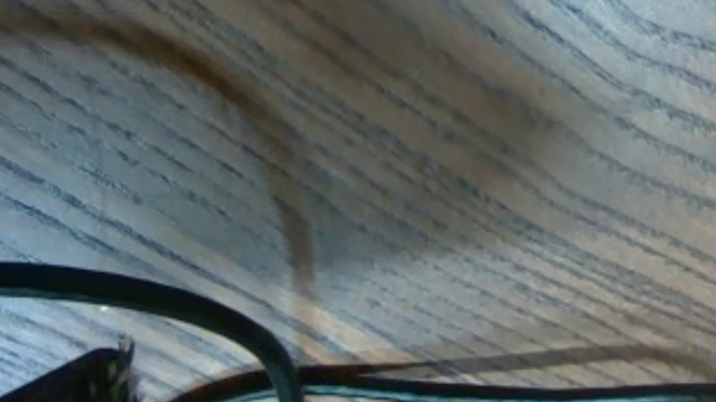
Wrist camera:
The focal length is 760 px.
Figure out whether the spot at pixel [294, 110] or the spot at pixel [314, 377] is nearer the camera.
the spot at pixel [294, 110]
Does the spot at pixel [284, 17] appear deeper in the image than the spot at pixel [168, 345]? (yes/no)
no
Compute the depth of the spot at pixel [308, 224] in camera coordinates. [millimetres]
159 mm
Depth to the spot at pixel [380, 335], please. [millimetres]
171 mm
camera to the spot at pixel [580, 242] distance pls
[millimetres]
162 mm
